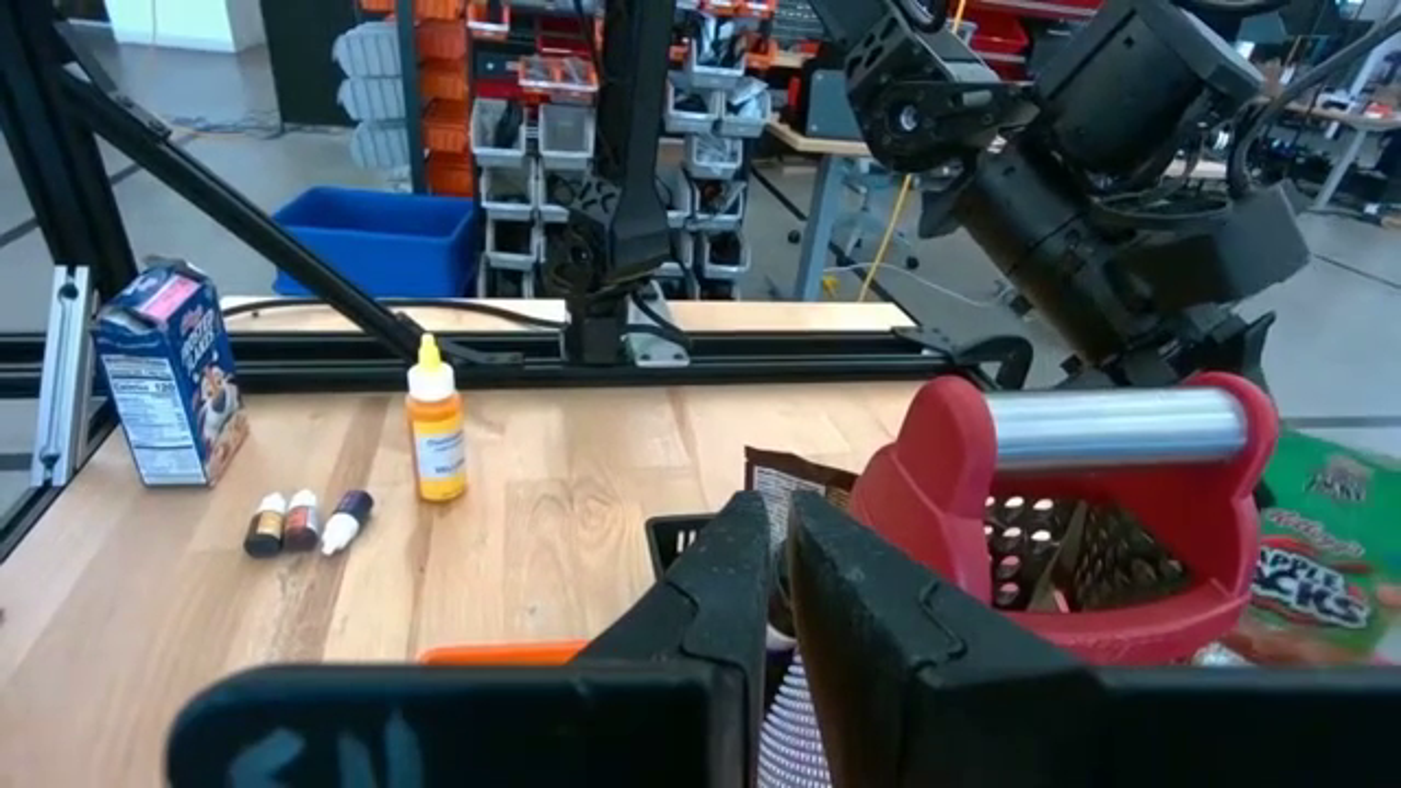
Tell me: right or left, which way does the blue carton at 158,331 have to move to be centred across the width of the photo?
right
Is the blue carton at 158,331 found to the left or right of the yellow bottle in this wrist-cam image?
left
